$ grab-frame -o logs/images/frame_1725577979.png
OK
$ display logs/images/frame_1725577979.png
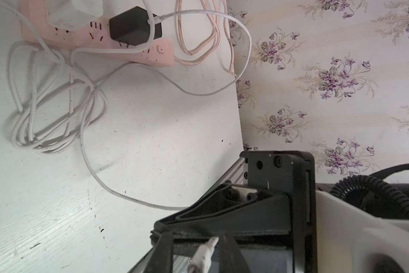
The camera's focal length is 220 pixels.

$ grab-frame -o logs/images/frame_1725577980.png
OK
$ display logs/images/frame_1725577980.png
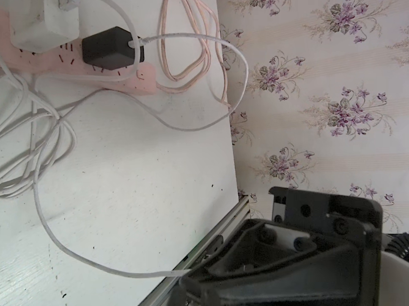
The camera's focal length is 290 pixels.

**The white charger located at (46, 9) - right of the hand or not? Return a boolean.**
false

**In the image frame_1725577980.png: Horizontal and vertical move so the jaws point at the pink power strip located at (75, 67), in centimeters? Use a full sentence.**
The horizontal and vertical correction to target the pink power strip located at (75, 67) is 13.1 cm to the left and 1.2 cm up.

